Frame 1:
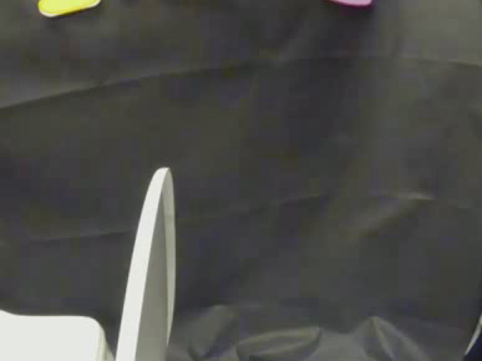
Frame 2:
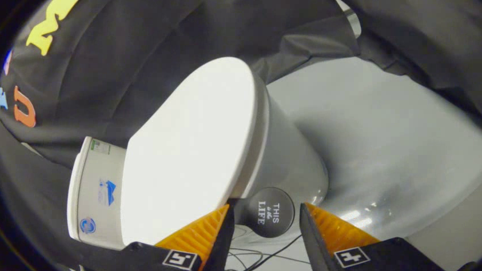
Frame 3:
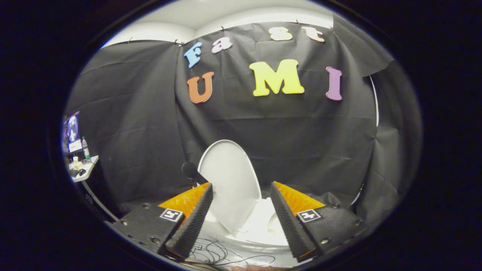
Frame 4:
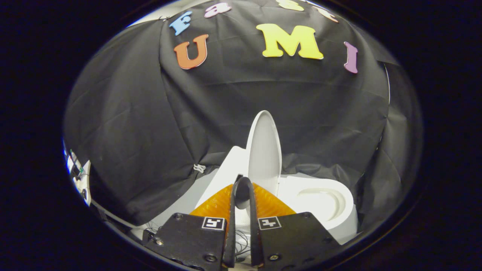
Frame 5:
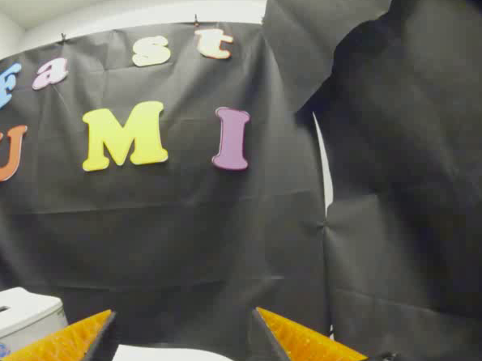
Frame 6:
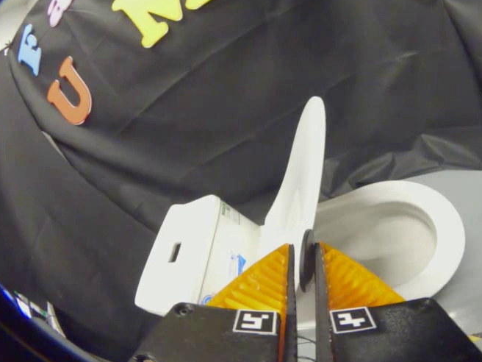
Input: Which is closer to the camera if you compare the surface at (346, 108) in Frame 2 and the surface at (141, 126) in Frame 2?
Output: the surface at (346, 108) in Frame 2
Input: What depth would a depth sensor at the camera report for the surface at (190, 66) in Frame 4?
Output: approx. 28.9 inches
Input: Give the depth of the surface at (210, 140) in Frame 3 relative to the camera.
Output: approx. 46.4 inches
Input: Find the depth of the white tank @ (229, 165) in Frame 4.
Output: approx. 17.1 inches
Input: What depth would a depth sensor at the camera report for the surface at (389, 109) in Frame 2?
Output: approx. 17.8 inches
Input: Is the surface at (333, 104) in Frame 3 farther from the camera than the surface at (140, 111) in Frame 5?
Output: no
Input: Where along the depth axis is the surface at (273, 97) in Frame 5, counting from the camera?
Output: approx. 45.4 inches
